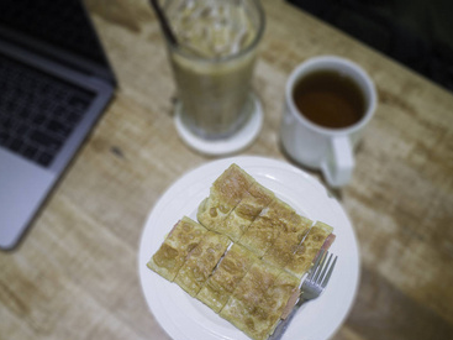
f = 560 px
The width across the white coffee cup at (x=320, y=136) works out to 74 mm.
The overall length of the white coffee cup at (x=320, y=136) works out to 112 mm.
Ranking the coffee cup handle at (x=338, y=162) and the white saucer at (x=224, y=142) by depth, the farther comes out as the white saucer.
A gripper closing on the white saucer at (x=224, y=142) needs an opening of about 83 mm.
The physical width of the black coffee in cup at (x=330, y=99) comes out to 71 mm.
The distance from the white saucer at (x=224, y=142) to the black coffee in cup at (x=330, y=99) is 123 mm.
